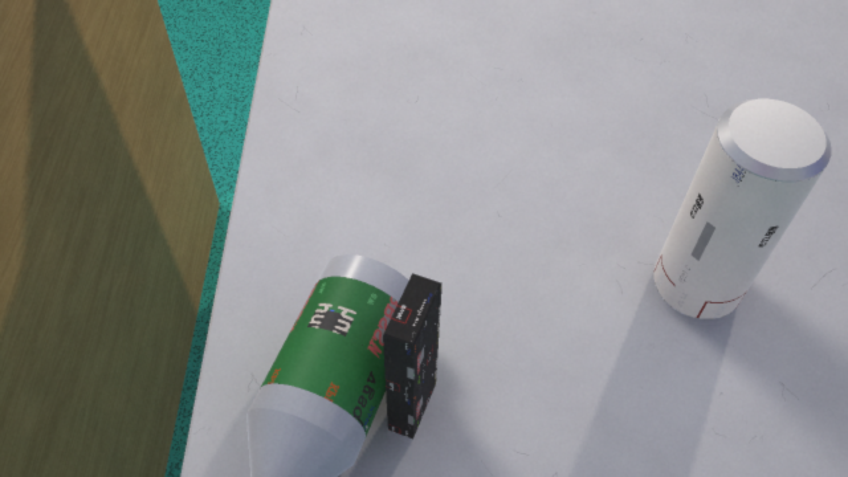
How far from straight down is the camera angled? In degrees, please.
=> 36
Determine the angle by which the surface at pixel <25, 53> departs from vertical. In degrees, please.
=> 0
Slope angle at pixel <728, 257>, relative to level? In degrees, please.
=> 90
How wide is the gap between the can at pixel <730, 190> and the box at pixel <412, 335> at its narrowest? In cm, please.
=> 14.6
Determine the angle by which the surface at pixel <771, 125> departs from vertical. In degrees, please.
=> 90
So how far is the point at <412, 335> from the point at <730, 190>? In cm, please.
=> 17.1
